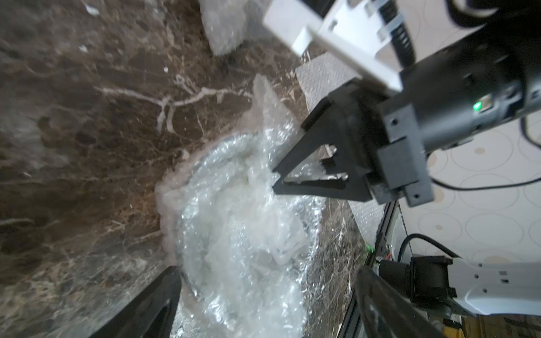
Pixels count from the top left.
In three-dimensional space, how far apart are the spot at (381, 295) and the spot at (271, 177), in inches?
3.7

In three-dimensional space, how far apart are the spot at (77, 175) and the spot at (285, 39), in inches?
6.2

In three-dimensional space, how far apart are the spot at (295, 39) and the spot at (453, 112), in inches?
3.8

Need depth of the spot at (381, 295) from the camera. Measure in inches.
2.9

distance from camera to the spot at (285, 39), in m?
0.109

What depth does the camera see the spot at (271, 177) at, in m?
0.147

